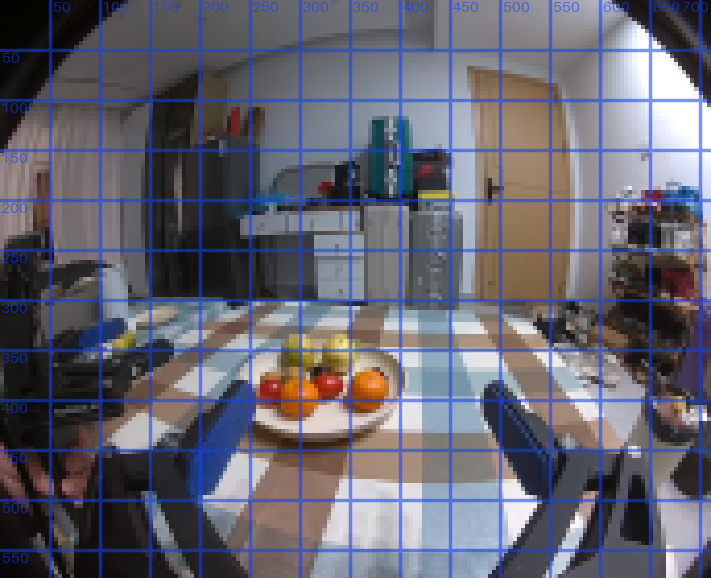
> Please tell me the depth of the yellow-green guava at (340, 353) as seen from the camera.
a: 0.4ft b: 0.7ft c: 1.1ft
c: 1.1ft
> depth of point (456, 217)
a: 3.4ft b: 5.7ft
b: 5.7ft
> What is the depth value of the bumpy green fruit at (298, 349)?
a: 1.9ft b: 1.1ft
b: 1.1ft
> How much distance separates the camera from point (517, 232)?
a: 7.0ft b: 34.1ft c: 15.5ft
a: 7.0ft
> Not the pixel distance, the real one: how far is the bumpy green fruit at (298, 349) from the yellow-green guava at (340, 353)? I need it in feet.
0.2ft
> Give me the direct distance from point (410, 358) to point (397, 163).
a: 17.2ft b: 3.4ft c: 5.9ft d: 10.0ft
c: 5.9ft
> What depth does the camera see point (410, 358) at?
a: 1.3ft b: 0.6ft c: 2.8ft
a: 1.3ft
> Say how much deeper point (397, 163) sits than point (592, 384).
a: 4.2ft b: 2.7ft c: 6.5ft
b: 2.7ft
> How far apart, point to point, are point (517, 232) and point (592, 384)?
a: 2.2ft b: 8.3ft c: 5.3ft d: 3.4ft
c: 5.3ft
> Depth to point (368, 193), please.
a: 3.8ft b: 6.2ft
b: 6.2ft
